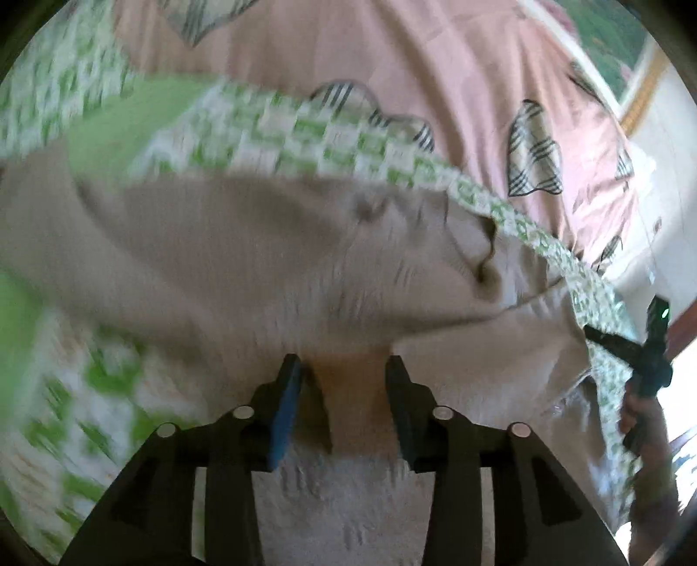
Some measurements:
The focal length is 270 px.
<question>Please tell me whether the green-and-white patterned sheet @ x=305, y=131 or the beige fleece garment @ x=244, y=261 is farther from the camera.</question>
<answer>green-and-white patterned sheet</answer>
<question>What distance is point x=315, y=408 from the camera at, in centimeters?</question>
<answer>13.0</answer>
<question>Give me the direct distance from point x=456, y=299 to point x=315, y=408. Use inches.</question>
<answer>5.5</answer>
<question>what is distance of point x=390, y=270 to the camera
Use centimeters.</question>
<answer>18.2</answer>
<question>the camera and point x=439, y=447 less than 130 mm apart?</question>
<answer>yes</answer>
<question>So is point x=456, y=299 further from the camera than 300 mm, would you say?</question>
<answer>no</answer>
